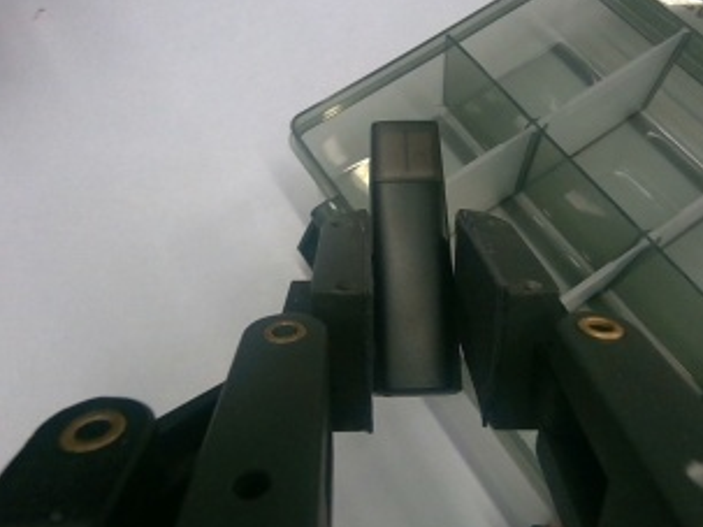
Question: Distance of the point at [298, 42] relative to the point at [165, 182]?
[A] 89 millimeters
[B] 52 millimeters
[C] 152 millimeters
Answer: A

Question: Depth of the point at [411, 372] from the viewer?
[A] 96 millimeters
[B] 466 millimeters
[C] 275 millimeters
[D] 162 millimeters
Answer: A

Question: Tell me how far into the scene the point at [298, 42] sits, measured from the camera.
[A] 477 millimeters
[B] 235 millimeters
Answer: B

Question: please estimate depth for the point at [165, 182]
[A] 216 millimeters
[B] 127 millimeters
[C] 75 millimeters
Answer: A

